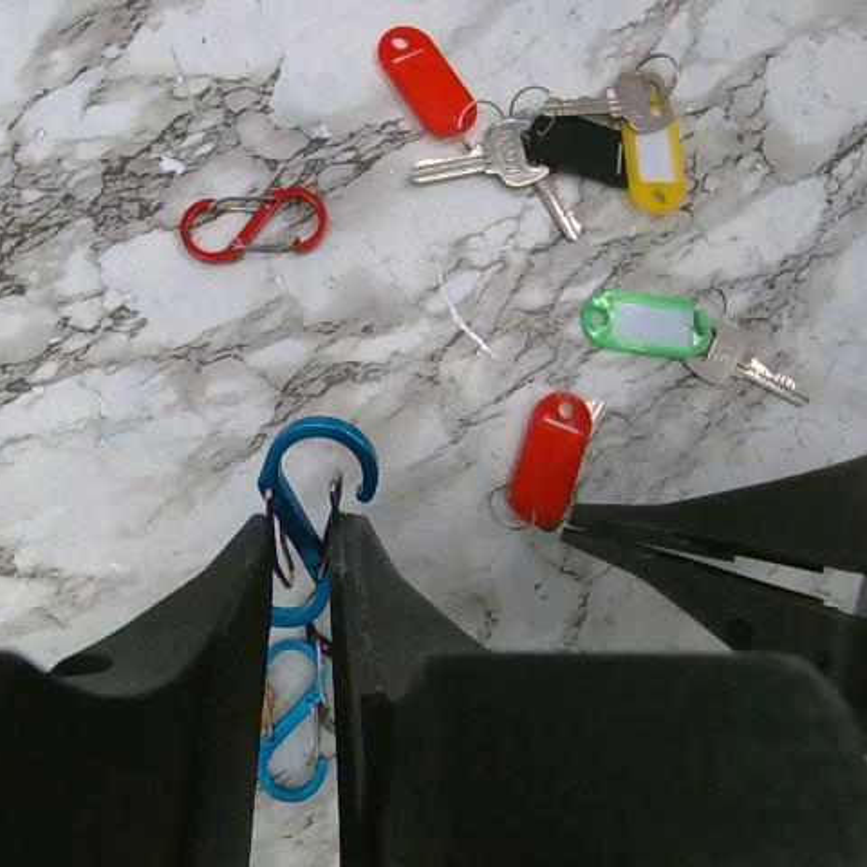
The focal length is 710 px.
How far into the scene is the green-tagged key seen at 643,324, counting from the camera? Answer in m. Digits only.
0.26
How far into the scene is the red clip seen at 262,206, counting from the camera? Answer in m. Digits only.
0.25
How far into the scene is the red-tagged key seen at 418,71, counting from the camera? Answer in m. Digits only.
0.26
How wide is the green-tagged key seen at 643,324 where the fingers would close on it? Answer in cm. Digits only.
2
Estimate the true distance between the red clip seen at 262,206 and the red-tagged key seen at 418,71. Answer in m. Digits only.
0.08
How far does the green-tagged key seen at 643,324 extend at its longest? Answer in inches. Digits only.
2
